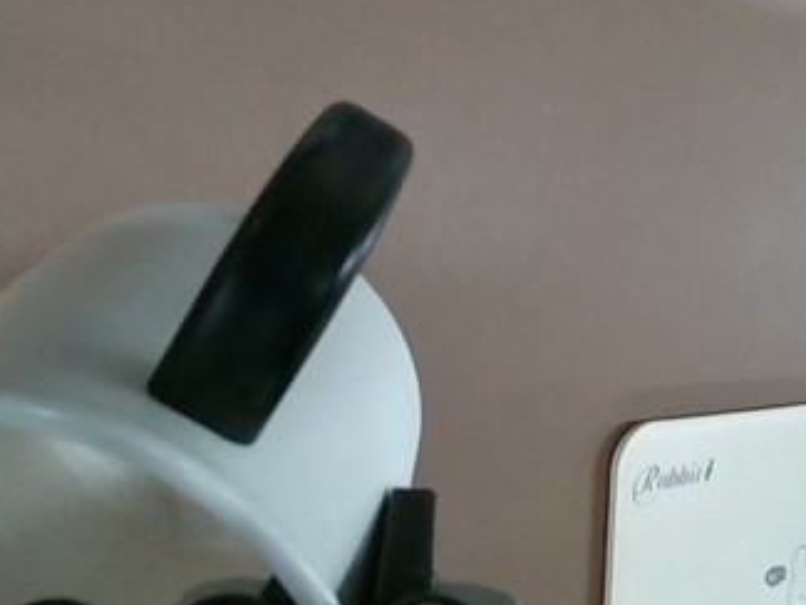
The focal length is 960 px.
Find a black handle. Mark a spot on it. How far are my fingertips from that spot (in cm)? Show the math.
Where the fingertips would meet: pixel (369, 577), depth ≈ 16.4 cm
Black handle: pixel (303, 241), depth ≈ 11.8 cm
Forward = object depth - fingertip depth = 11.8 - 16.4 = -4.6 cm
Right of the fingertips ≈ -0.5 cm
Down from the fingertips ≈ -5.9 cm
Straight-line distance = sqrt(forward^2 + right^2 + down^2) = sqrt((-4.6)^2 + (-0.5)^2 + (-5.9)^2) = 7.5 cm
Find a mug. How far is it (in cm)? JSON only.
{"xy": [21, 469], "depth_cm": 19.7}
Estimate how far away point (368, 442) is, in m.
0.155
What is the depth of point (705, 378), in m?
0.725
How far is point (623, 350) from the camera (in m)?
0.676
